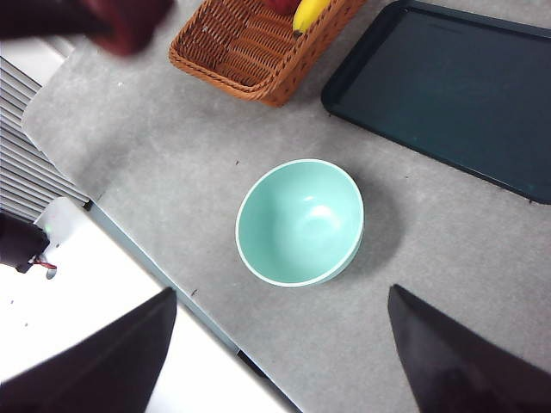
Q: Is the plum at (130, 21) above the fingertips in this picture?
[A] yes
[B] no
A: [A] yes
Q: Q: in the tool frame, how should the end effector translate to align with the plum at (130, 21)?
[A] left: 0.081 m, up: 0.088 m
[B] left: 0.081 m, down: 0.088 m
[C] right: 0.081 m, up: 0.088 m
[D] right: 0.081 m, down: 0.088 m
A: [A] left: 0.081 m, up: 0.088 m
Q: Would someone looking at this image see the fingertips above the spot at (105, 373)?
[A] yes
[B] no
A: [A] yes
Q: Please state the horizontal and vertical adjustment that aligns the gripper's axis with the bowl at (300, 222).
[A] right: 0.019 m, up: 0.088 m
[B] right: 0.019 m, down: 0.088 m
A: [B] right: 0.019 m, down: 0.088 m
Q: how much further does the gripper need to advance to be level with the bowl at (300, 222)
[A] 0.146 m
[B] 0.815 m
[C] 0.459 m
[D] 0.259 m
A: [D] 0.259 m
